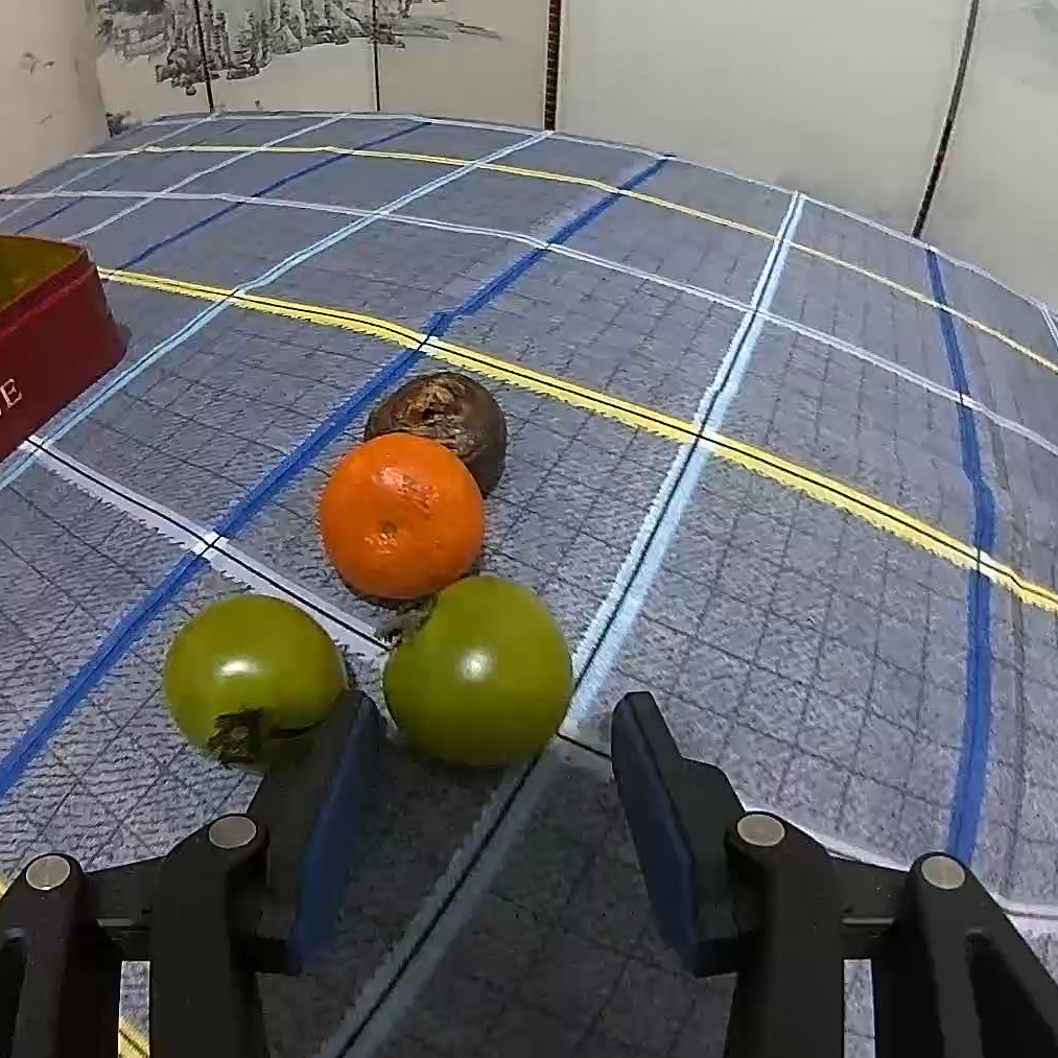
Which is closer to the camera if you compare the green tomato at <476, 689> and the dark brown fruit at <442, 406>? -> The nearer one is the green tomato.
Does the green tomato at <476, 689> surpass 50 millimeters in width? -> no
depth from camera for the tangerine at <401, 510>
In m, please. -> Somewhere near 0.14 meters.
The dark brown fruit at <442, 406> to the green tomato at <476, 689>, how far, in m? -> Estimated: 0.08 meters.
